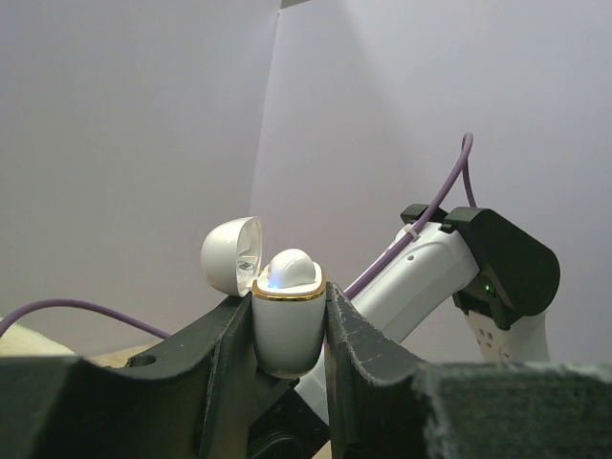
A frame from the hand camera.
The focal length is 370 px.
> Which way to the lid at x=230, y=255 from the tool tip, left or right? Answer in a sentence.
To grasp the lid at x=230, y=255, the jaws have to slide left.
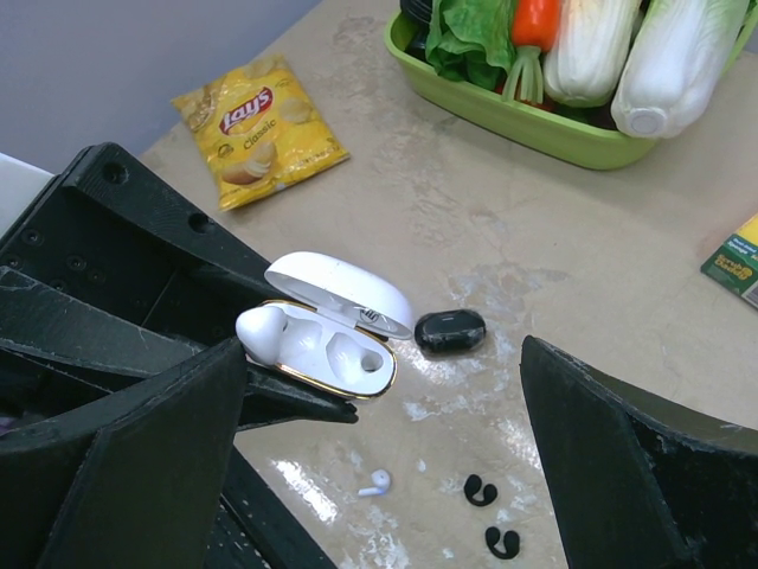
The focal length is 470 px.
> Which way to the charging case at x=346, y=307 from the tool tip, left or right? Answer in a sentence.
To grasp the charging case at x=346, y=307, the jaws have to slide left.
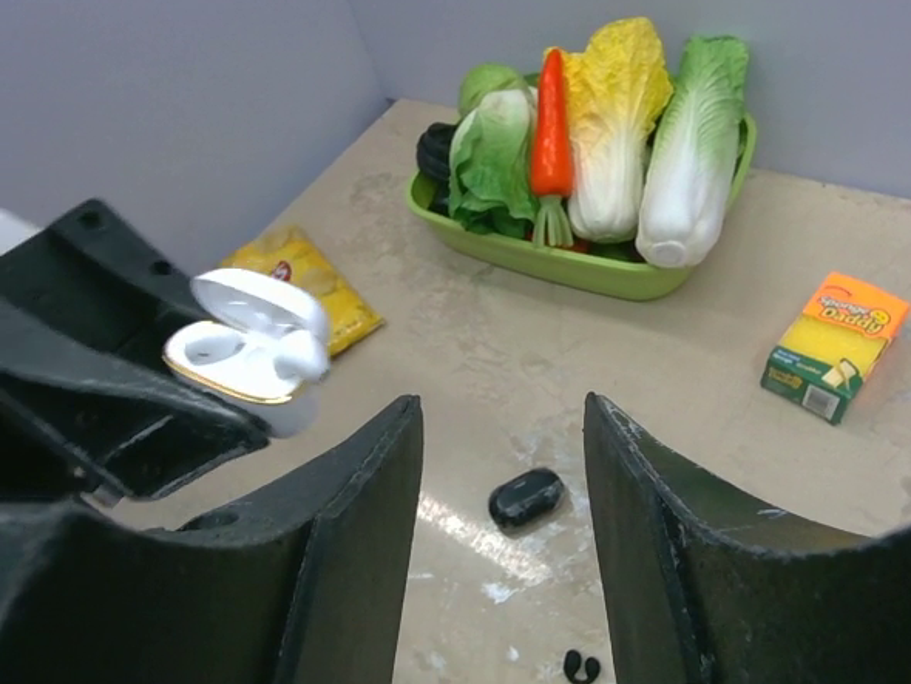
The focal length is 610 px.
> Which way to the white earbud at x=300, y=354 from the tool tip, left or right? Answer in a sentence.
To grasp the white earbud at x=300, y=354, the jaws have to slide left.
